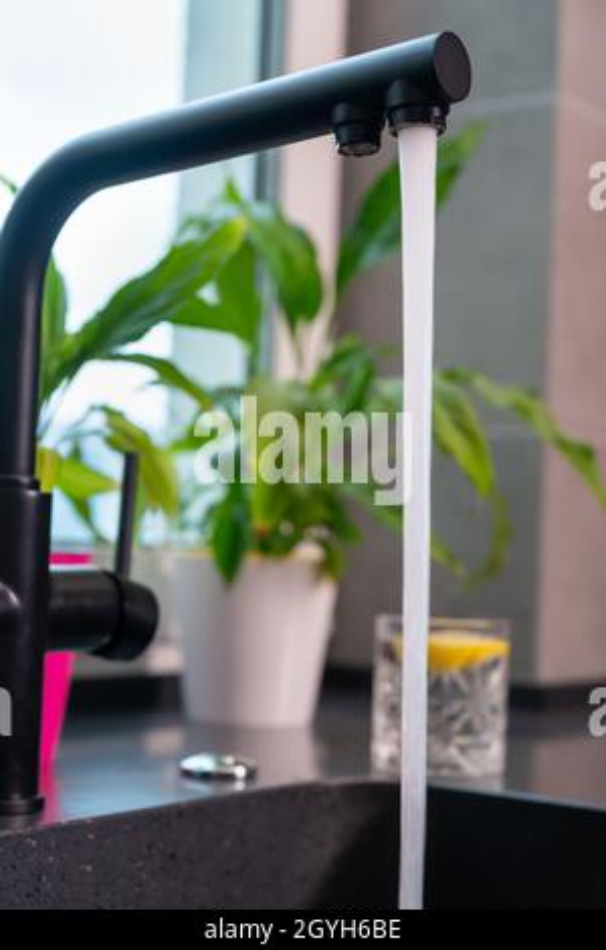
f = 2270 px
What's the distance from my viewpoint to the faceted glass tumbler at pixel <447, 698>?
53.1 inches
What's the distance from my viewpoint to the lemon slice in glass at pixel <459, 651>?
53.1 inches
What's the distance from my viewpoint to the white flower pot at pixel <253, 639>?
59.9 inches
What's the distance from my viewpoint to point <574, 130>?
68.7 inches
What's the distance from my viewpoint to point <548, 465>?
67.9 inches
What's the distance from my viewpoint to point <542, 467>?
67.8 inches
